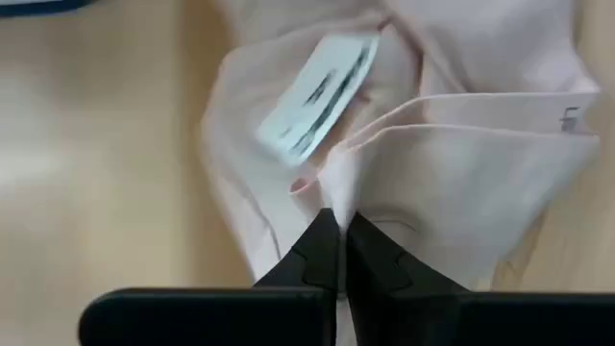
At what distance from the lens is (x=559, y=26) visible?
0.126m

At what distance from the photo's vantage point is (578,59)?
0.421ft

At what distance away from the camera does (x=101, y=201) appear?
200 millimetres

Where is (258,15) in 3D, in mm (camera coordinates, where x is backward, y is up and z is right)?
(-149, 77, -25)

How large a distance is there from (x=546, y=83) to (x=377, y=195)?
0.087 m

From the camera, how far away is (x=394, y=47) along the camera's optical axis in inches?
5.41

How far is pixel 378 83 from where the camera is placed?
138mm

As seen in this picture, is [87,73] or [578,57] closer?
[578,57]

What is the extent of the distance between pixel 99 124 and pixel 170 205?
65 millimetres

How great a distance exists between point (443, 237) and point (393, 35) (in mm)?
92

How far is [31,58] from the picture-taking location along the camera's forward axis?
0.188m

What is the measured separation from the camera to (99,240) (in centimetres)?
20.7

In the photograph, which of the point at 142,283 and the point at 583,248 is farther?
the point at 142,283

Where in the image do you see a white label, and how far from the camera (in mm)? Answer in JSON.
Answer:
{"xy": [317, 96], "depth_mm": 142}

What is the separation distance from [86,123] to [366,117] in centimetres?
17.1

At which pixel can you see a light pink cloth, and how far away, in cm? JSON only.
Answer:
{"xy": [461, 164], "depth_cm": 12.7}

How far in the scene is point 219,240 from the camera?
19.0 centimetres

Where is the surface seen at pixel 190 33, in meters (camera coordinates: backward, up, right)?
(-0.166, 0.076, -0.064)
